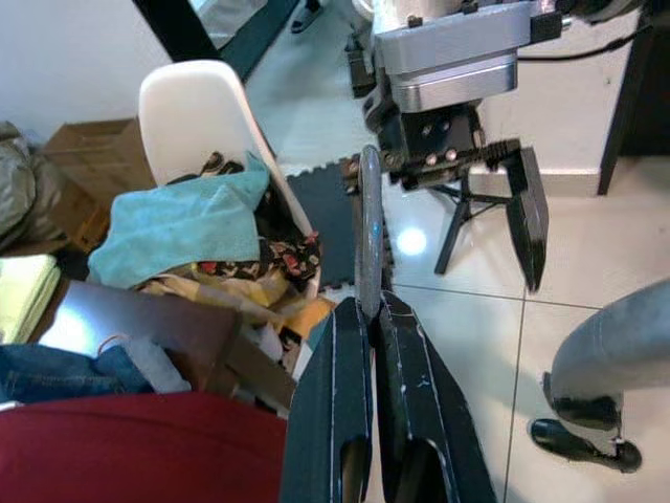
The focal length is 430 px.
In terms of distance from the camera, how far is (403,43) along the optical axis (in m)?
0.146

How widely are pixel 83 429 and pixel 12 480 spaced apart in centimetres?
5.2

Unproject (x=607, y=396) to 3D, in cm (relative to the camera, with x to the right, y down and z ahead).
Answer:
(34.7, 19.3, 55.2)

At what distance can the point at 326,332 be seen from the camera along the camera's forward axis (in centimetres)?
8.7

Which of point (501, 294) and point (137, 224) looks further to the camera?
point (501, 294)

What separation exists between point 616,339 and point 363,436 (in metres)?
0.484

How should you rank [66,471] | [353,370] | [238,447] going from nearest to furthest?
[353,370] → [66,471] → [238,447]

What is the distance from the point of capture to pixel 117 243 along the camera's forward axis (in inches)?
28.09

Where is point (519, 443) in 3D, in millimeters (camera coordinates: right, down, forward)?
(404, 440, 957)

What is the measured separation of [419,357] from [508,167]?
6.26 inches

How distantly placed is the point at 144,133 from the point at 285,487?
3.091 ft

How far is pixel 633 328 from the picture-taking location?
423 millimetres

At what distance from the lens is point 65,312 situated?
0.596 meters

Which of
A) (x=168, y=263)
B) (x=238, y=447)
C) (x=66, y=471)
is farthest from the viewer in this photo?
(x=168, y=263)

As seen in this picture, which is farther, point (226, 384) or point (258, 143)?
point (258, 143)

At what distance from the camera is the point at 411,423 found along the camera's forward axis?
6.6 centimetres

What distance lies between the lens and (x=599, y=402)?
57.5cm

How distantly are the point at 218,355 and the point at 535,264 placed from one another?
1.219 feet

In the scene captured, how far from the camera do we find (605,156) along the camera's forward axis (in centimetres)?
121.1

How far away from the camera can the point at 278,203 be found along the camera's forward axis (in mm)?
813

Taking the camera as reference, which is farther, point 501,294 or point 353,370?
point 501,294

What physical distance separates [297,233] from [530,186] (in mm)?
637

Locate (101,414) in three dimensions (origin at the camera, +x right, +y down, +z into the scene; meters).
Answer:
(-0.195, 0.135, 0.344)
